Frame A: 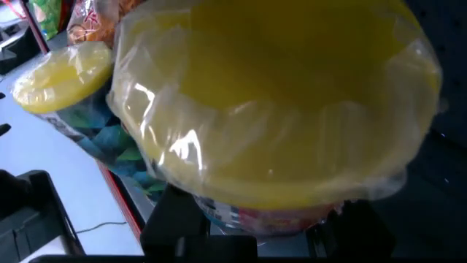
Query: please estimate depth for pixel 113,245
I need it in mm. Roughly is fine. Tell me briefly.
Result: Judging by eye, pixel 113,245 is 1245 mm from the camera.
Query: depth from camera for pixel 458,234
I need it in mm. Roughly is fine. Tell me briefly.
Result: Pixel 458,234 lies at roughly 239 mm from the camera.
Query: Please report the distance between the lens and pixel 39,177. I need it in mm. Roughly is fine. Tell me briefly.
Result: Judging by eye, pixel 39,177 is 549 mm from the camera.
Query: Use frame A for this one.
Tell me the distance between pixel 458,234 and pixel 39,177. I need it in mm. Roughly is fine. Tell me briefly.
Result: Between pixel 458,234 and pixel 39,177, the distance is 745 mm.
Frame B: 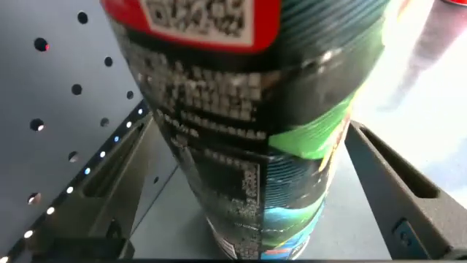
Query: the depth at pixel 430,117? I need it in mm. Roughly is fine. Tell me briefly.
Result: The camera is separated from pixel 430,117 by 201 mm.
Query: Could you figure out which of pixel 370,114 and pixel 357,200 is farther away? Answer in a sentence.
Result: Between pixel 370,114 and pixel 357,200, the object deeper in the scene is pixel 370,114.
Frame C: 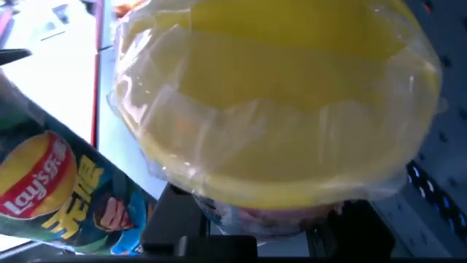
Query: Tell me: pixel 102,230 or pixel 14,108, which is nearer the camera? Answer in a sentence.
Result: Between pixel 14,108 and pixel 102,230, the nearer to the camera turns out to be pixel 14,108.
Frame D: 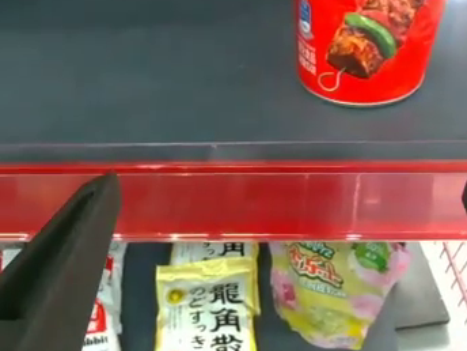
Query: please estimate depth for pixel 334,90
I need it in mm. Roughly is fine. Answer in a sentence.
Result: The distance from the camera to pixel 334,90 comes out to 209 mm.
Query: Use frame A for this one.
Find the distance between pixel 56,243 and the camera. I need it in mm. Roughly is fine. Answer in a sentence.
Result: The estimated depth of pixel 56,243 from the camera is 454 mm.
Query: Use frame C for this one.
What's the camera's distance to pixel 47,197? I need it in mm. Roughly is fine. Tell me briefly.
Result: The range from the camera to pixel 47,197 is 128 mm.
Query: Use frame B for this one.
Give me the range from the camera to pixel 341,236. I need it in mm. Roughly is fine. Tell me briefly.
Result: Looking through the camera, pixel 341,236 is about 149 mm away.
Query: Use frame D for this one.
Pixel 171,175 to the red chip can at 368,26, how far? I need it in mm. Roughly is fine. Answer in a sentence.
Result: The distance separating pixel 171,175 and the red chip can at 368,26 is roughly 105 mm.
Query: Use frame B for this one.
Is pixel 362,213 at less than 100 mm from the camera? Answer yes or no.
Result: No
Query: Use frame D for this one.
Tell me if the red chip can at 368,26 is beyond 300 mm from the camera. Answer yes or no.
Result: No
